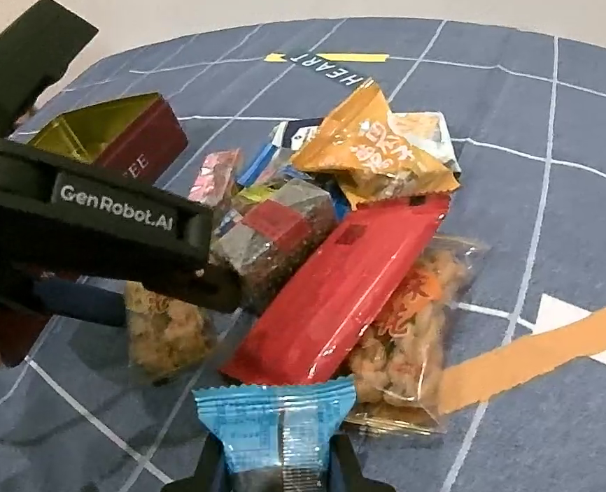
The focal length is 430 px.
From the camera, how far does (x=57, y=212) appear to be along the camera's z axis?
0.089 metres

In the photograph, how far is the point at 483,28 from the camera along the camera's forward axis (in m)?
0.394

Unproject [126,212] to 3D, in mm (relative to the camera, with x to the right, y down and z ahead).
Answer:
(-45, -10, 105)

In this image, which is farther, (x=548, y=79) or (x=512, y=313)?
(x=548, y=79)

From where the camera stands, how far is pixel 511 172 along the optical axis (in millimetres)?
233

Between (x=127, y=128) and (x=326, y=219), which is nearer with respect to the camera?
(x=326, y=219)

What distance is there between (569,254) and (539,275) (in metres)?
0.024

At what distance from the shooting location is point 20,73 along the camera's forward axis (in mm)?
106

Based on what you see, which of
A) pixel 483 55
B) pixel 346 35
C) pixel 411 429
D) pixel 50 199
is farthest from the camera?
pixel 346 35

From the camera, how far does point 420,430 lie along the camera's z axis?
144 millimetres

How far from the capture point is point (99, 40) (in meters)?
0.724

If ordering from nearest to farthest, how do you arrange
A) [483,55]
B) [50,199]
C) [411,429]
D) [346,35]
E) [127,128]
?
1. [50,199]
2. [411,429]
3. [127,128]
4. [483,55]
5. [346,35]

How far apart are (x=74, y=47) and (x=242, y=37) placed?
0.457 meters

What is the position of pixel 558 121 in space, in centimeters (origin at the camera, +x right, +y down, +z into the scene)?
(17.9, -9.7, 26.0)

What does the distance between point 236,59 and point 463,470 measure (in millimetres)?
476

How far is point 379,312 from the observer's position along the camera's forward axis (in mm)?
163

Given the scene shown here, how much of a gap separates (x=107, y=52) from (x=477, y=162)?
2.543 feet

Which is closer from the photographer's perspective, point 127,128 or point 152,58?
point 127,128

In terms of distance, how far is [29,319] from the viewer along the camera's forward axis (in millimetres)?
234

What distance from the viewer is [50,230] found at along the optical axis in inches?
3.58

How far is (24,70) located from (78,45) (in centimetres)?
2.5

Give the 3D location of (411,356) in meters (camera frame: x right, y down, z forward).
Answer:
(0.040, 0.039, 0.149)

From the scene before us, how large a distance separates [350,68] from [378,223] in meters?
0.249
